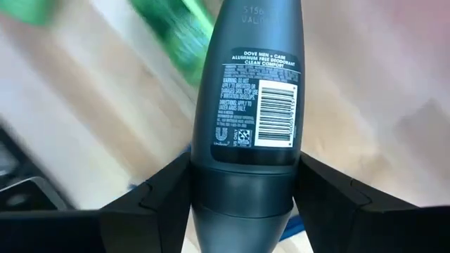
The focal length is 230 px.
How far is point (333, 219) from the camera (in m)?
0.070
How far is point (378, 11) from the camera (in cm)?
14.2
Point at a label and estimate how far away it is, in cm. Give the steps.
Pixel: (256, 111)
Edges: (253, 147), (261, 49)
Apparent size = sqrt((261 - 253)^2 + (147 - 49)^2) = 98 px
Physical size ≈ 3.4 cm
Depth = focal length * physical size / apparent size = 230 * 3.4 / 98 = 8.0 cm
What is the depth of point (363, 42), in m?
0.146
